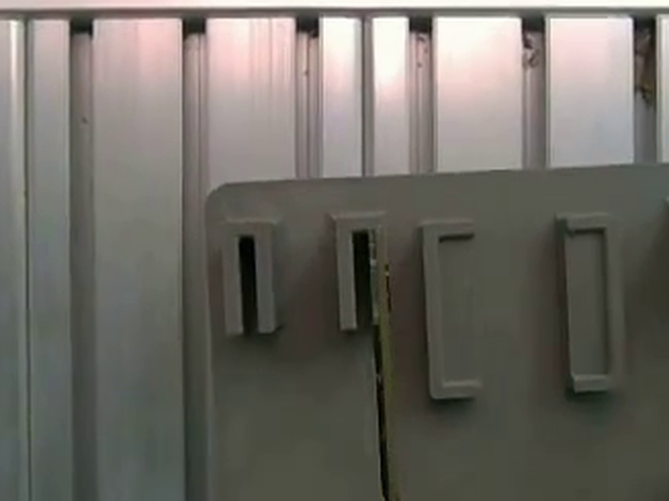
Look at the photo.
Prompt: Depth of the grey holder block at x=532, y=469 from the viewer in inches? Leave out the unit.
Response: 11

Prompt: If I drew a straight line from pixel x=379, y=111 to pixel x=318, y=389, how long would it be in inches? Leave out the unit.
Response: 4

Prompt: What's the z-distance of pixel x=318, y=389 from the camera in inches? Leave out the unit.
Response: 11

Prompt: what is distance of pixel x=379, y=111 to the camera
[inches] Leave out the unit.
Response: 11

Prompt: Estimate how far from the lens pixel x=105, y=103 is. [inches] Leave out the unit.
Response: 11

